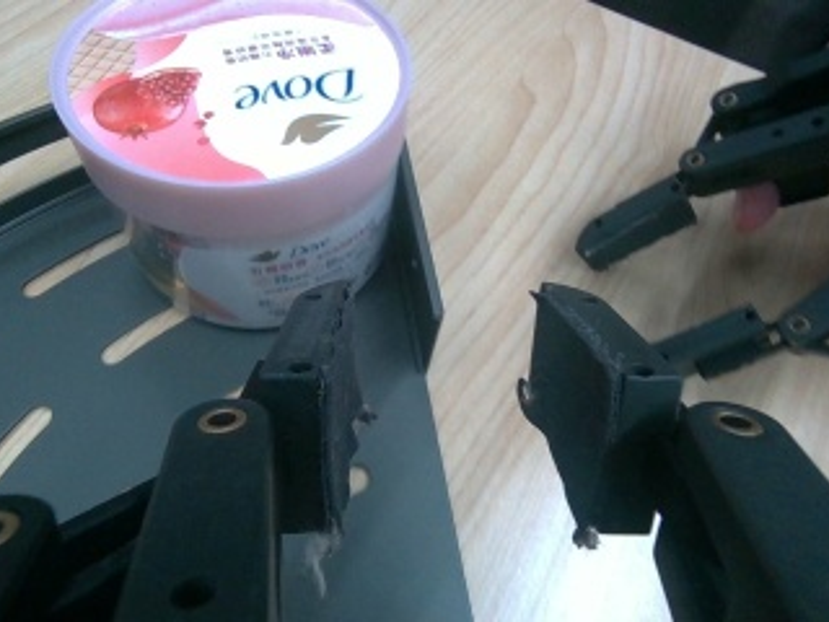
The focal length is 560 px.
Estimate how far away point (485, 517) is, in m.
0.167
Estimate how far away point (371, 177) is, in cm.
15.4
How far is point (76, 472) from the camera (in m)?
0.163
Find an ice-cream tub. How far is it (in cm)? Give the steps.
Pixel: (226, 97)
Endpoints: (84, 164), (395, 164)
Span in the image = 395 - 84 = 311 px
Physical span ≈ 8.0 cm
Distance = focal length * physical span / span in the image = 560 * 8.0 / 311 = 14.4 cm
